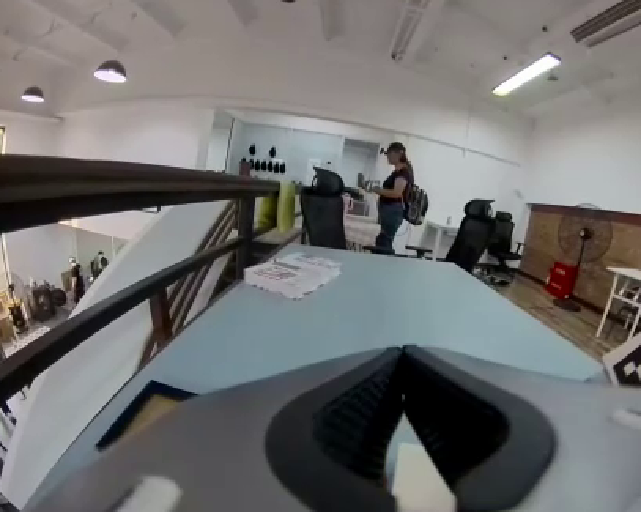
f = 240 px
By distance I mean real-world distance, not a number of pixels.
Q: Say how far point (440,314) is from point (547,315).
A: approximately 2.58 meters
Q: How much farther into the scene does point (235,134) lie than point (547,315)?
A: approximately 3.03 meters
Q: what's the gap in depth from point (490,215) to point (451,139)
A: approximately 1.76 meters
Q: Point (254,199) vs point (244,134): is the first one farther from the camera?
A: nope
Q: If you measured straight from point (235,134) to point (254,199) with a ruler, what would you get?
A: approximately 4.85 meters
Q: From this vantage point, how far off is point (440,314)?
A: approximately 0.52 meters
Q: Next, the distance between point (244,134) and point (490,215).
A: approximately 5.19 meters
